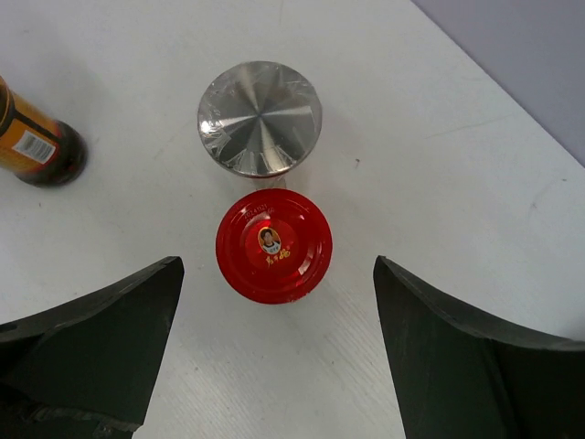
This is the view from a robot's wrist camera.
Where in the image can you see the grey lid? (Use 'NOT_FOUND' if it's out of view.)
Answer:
column 260, row 117
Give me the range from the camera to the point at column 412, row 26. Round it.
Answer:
15 inches
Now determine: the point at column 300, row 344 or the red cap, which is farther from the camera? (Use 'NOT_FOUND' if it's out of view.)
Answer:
the point at column 300, row 344
